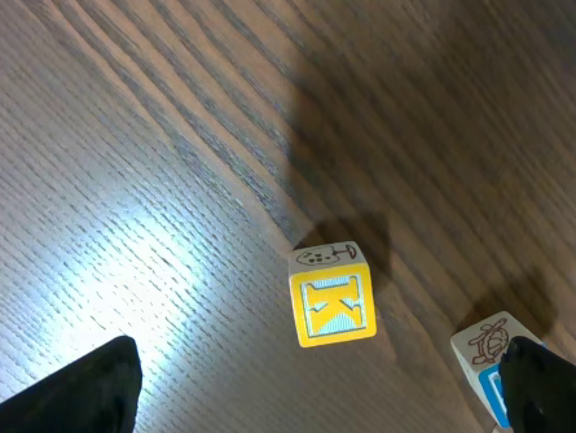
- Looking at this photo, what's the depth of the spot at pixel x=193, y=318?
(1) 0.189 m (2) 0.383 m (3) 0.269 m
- 1
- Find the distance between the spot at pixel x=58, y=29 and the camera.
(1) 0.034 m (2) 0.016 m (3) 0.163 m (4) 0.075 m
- 3
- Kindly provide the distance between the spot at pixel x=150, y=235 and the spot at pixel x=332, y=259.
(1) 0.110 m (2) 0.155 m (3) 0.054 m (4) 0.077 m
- 4
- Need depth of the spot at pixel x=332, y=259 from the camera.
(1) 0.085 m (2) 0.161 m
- 2
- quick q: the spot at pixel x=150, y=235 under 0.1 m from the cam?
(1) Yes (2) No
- 2
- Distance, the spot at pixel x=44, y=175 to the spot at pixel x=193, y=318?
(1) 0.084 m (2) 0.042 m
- 1
